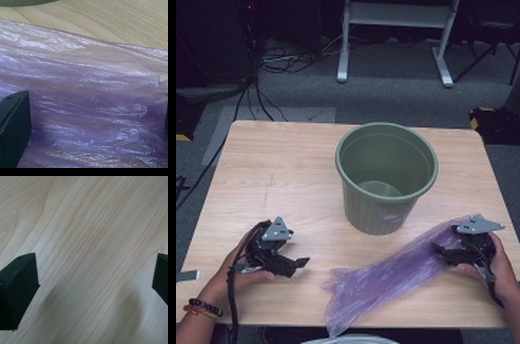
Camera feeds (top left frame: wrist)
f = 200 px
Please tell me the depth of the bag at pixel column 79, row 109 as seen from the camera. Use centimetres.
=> 11.2
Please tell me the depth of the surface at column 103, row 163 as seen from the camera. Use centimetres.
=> 10.0
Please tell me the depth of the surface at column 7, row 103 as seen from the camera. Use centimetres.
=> 7.9
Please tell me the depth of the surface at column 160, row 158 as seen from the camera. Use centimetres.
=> 10.6
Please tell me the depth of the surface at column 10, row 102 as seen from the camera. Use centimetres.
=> 8.0
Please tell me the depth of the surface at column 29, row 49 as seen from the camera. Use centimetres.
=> 13.0
